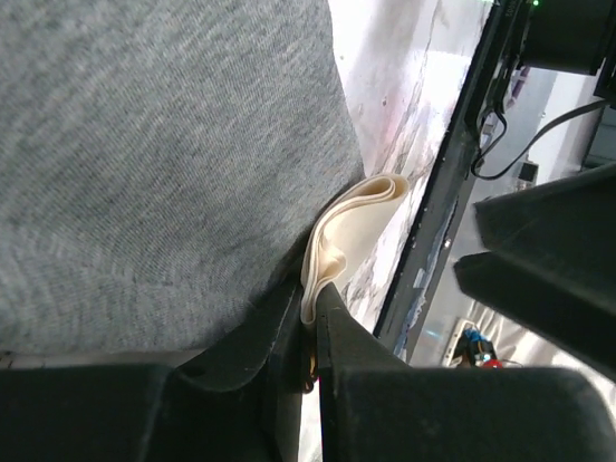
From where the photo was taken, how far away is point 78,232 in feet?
0.225

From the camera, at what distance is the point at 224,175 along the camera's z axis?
8.8 centimetres

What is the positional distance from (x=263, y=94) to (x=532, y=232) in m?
0.073

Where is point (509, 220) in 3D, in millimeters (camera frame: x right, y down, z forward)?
(52, -3, 109)

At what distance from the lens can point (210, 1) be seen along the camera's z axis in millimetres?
70

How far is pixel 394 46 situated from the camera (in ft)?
0.556

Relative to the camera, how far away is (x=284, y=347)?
0.085m

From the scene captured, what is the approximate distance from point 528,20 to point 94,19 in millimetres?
334

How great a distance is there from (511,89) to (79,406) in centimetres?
44.1

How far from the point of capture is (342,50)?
0.137 metres

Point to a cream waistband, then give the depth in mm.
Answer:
(352, 224), 140 mm

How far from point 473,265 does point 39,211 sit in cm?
14.5

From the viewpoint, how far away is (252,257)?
0.365ft

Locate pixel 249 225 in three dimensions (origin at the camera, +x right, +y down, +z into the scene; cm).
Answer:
(-1.4, -0.1, 10.3)

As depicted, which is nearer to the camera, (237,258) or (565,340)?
(237,258)

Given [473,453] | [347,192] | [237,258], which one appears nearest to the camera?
[473,453]

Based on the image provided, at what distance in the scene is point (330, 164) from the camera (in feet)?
0.408

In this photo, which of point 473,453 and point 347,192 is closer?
point 473,453
